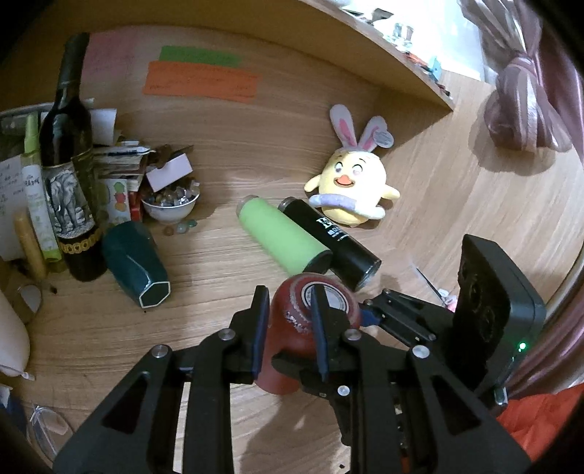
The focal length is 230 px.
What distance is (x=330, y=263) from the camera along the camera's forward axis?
34.0cm

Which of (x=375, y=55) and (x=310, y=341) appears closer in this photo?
(x=310, y=341)

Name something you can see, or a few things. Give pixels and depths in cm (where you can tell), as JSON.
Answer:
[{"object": "black bottle", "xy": [332, 237], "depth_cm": 35.1}, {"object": "green bottle", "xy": [281, 239], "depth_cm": 32.1}, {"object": "red cup", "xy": [292, 339], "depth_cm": 12.1}, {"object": "chick plush toy", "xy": [352, 186], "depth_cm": 45.3}, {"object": "wine bottle", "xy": [68, 160]}, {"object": "dark green cup", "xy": [137, 264], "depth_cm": 19.7}]

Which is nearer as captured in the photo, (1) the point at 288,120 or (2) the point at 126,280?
(2) the point at 126,280

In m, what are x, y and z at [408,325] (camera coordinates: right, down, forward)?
(0.091, 0.070, 0.149)

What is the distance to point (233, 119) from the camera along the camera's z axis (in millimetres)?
377

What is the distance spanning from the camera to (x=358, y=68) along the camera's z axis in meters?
0.33

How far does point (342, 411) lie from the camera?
0.09 metres

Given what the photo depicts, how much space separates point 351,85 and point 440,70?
226mm

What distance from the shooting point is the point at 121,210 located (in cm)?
25.3

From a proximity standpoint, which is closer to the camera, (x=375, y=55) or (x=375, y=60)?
(x=375, y=55)

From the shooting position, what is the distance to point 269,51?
31.3 cm

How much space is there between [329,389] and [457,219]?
1.409ft

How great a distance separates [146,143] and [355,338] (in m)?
0.42

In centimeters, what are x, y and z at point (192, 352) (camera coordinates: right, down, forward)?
(-3.7, 4.4, 7.0)

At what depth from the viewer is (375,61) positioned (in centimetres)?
25.4

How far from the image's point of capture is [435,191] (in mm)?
405

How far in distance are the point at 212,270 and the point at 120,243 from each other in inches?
5.38
